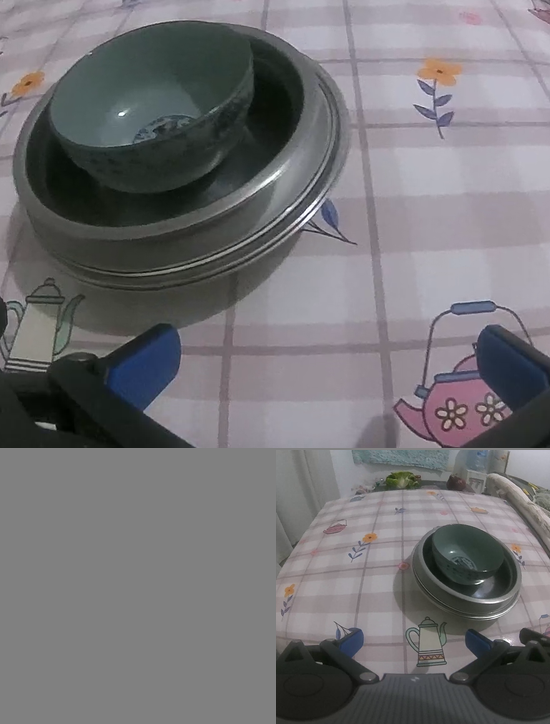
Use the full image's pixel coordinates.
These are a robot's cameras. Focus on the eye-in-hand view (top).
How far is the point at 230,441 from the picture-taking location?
0.190 m

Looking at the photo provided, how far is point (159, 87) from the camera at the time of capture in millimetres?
284

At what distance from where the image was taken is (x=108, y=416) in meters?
0.070

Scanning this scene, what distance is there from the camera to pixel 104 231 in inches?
7.54

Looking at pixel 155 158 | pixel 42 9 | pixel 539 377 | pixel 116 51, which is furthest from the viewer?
pixel 42 9

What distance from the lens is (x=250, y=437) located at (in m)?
0.190

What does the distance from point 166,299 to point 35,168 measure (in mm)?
101

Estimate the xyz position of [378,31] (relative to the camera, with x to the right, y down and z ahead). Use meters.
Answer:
(0.084, -0.162, 0.364)

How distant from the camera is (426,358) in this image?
0.201 metres

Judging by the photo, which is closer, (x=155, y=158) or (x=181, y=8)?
(x=155, y=158)

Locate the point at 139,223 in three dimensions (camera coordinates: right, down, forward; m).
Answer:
(-0.075, 0.000, 0.250)

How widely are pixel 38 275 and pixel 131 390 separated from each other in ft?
0.625

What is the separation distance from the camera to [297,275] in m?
0.237

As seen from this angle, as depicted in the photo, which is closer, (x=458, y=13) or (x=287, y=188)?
(x=287, y=188)

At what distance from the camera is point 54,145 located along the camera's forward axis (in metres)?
0.251

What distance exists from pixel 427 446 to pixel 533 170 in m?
0.181

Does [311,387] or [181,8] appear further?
[181,8]

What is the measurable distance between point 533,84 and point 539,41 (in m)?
0.074

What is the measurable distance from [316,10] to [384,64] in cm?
10.5

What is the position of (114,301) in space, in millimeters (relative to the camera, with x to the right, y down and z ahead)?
(-87, 41, 239)

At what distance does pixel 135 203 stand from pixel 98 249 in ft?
0.207

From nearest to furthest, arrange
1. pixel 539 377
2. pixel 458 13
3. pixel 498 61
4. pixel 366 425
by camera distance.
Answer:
pixel 539 377, pixel 366 425, pixel 498 61, pixel 458 13

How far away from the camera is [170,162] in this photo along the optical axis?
217 mm
